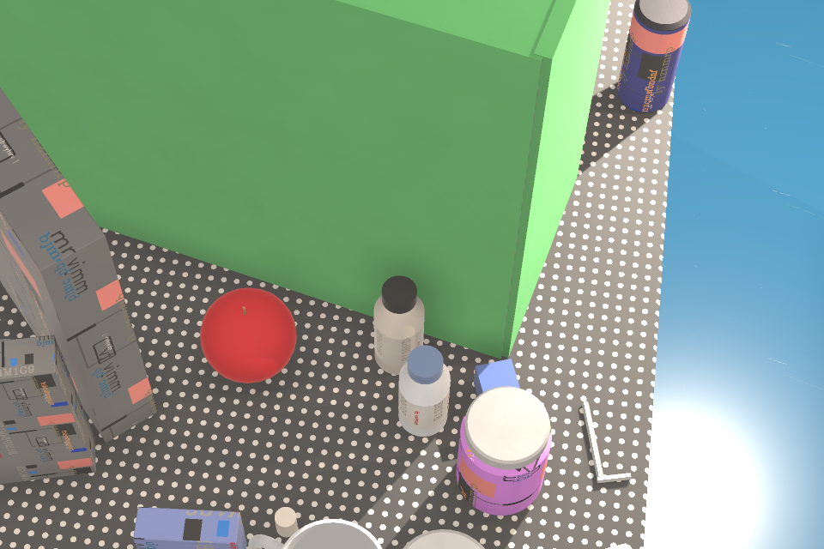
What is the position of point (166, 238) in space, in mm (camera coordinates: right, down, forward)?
(-228, -33, 1405)

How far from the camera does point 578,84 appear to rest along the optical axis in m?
1.22

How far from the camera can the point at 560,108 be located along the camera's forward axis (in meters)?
1.14

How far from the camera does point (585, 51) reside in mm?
1190

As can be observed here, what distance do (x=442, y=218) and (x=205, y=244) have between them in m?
0.28

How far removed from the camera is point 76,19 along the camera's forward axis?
1.16 m

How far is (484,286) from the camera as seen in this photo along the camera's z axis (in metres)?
1.27

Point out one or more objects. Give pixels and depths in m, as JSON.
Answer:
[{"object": "bottle", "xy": [424, 392], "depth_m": 1.261}, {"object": "box", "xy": [188, 529], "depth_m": 1.204}]

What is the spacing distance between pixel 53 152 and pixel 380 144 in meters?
0.35

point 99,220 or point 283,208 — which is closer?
point 283,208

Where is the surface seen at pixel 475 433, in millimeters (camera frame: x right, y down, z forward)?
(50, 127, 1209)

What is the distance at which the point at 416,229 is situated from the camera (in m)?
1.23

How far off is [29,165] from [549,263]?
1.695 ft

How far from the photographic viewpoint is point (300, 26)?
106.4 cm

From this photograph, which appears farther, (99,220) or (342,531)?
(99,220)

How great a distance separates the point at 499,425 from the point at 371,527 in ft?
0.52

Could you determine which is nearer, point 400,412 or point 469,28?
point 469,28

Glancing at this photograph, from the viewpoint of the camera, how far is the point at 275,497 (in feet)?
4.25
